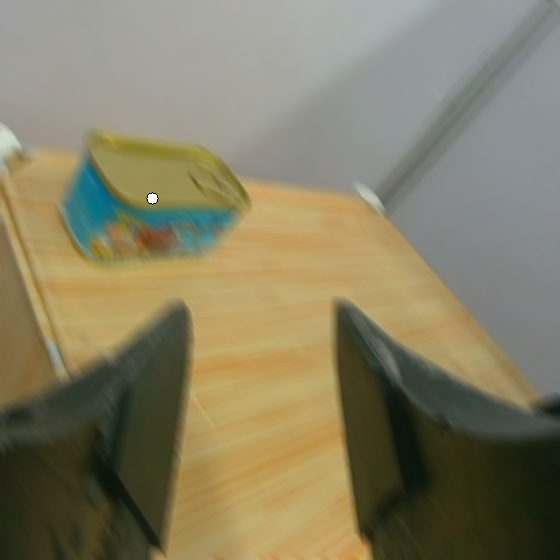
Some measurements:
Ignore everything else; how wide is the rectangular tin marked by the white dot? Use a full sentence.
Measured across, the rectangular tin marked by the white dot comes to 9.8 cm.
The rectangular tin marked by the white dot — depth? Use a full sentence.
The picture puts the rectangular tin marked by the white dot at a depth of 25.6 cm.
